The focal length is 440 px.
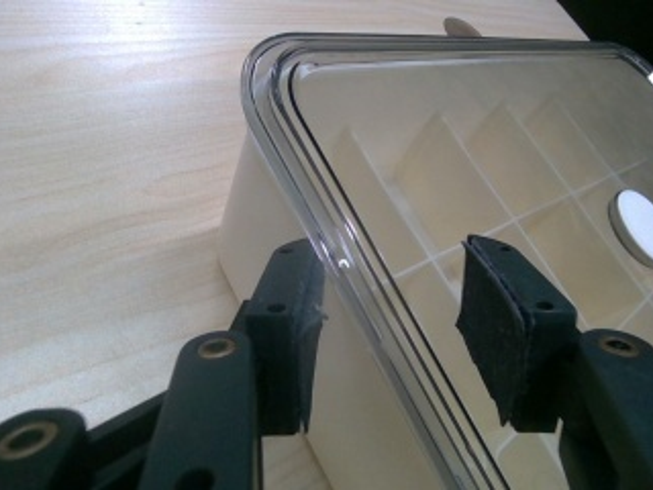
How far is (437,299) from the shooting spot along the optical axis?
17.0 centimetres

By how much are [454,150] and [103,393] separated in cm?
17.8

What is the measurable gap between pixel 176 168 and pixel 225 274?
5.5 centimetres

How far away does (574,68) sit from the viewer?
269 millimetres

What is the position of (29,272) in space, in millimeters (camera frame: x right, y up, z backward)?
(-100, -9, -154)

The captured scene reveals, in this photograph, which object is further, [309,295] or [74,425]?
[309,295]

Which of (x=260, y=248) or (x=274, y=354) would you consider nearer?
(x=274, y=354)

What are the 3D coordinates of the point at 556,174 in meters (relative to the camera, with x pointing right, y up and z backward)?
(0.128, 0.039, -0.239)

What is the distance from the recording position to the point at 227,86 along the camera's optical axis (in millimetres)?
232

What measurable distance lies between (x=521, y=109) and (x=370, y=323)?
0.23 meters

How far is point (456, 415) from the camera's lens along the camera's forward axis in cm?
8.2

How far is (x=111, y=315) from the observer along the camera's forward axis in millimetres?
157

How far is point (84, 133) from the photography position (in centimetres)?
18.7

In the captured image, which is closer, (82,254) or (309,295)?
(309,295)

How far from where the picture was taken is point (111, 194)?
0.18 m

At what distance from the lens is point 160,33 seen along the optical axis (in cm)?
23.1

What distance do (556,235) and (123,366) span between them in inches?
7.98

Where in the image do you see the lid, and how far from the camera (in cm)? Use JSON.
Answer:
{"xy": [529, 164], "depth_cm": 24.1}
